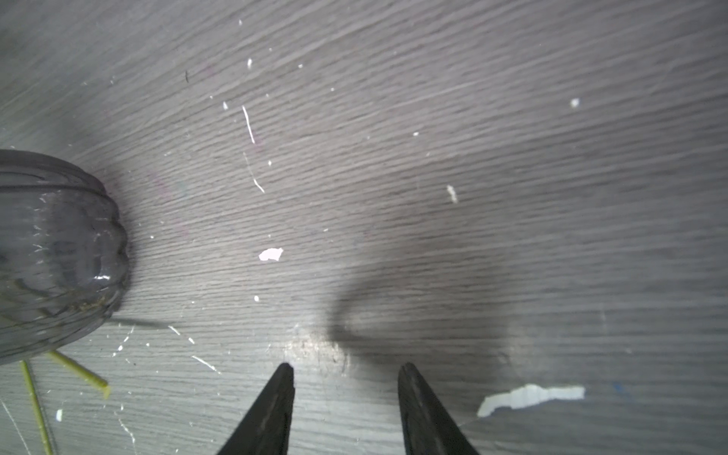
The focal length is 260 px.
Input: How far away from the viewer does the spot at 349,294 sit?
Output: About 4.2 in.
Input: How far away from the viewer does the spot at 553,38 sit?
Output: About 3.1 in.
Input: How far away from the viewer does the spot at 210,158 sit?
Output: About 4.9 in.
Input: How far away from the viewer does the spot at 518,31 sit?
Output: About 3.2 in.
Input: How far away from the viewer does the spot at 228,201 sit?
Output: About 4.9 in.
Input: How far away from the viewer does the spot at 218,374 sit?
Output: About 5.3 in.
